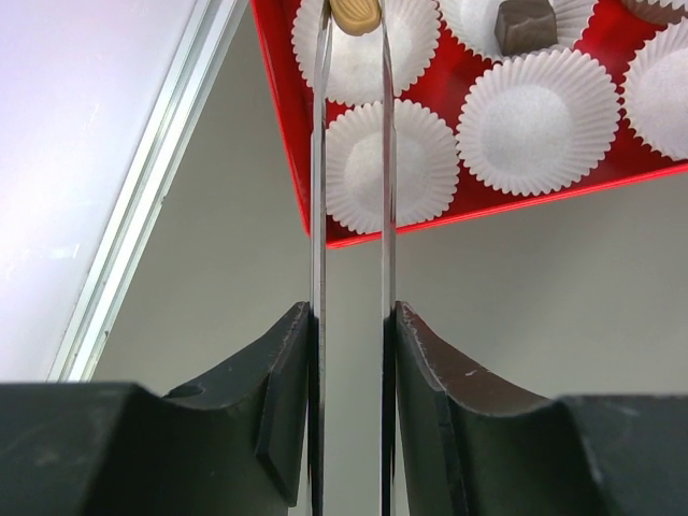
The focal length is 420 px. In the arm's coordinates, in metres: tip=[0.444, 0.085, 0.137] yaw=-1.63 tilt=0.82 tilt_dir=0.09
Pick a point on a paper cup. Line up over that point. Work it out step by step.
Paper cup: at (539, 120)
Going straight down, the gripper lands at: (385, 277)
Offset right in the image ≈ 0.087 m
Offset up in the image ≈ 0.089 m
Image right, in the arm's axes = (cos(yaw), sin(yaw)) = (cos(-1.63), sin(-1.63)) = (-0.059, -0.998)
Image up, in the arm's axes = (-sin(yaw), cos(yaw)) = (0.998, -0.059)
Move = offset right × image right + offset up × image up = 0.087 × (-0.059, -0.998) + 0.089 × (0.998, -0.059) = (0.084, -0.092) m
Target = tip + move = (0.444, 0.085) + (0.084, -0.092) = (0.528, -0.007) m
Distance to move = √(0.084² + (-0.092)²) = 0.125 m
Lined up before moving (within 0.02 m)? 0.125 ≥ 0.02, so no
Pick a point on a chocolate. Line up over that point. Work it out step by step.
Chocolate: at (527, 22)
Going straight down, the gripper lands at: (385, 277)
Offset right in the image ≈ 0.075 m
Offset up in the image ≈ 0.132 m
Image right, in the arm's axes = (cos(yaw), sin(yaw)) = (cos(-1.63), sin(-1.63)) = (-0.059, -0.998)
Image up, in the arm's axes = (-sin(yaw), cos(yaw)) = (0.998, -0.059)
Move = offset right × image right + offset up × image up = 0.075 × (-0.059, -0.998) + 0.132 × (0.998, -0.059) = (0.127, -0.083) m
Target = tip + move = (0.444, 0.085) + (0.127, -0.083) = (0.571, 0.002) m
Distance to move = √(0.127² + (-0.083)²) = 0.152 m
Lined up before moving (within 0.02 m)? 0.152 ≥ 0.02, so no
